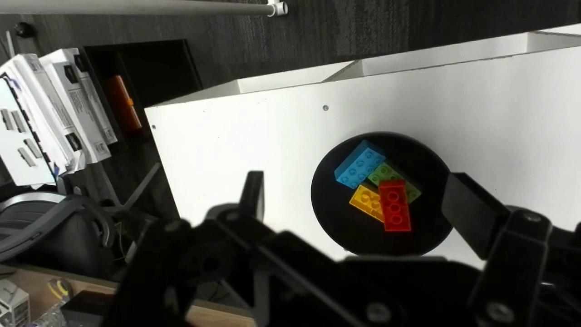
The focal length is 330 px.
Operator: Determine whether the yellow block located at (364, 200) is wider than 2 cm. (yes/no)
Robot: Yes
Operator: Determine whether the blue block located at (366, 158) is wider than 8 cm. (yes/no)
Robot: No
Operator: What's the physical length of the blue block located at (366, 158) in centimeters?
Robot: 6.1 cm
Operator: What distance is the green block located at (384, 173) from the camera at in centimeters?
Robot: 40.4 cm
